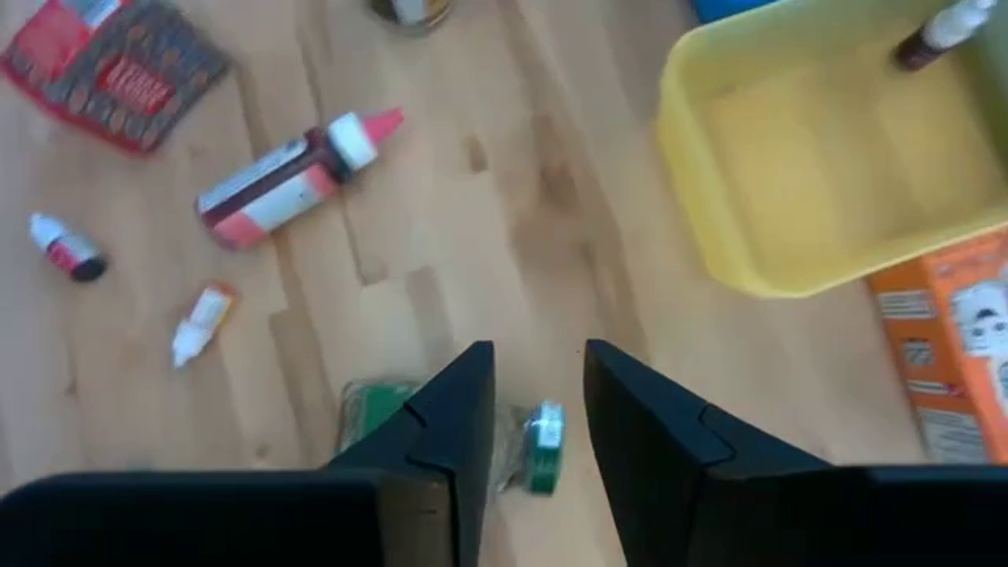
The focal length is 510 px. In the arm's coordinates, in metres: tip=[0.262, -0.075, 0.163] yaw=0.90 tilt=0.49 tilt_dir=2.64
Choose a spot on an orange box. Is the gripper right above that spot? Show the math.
Orange box: pixel (964, 337)
Spot straight below the gripper: (549, 355)
Gap right in the picture ≈ 0.187 m
Gap up in the picture ≈ 0.008 m
Picture right, in the arm's axes = (cos(yaw), sin(yaw)) = (cos(0.90), sin(0.90)) = (0.622, 0.783)
Picture up, in the arm's axes = (-sin(yaw), cos(yaw)) = (-0.783, 0.622)
Move = gap right × picture right + gap up × picture up = 0.187 × (0.622, 0.783) + 0.008 × (-0.783, 0.622) = (0.110, 0.151) m
Target = tip + move = (0.262, -0.075) + (0.110, 0.151) = (0.372, 0.076) m
Length of the move = √(0.110² + 0.151²) = 0.187 m
Lined up (within 0.02 m)? 0.187 ≥ 0.02, so no
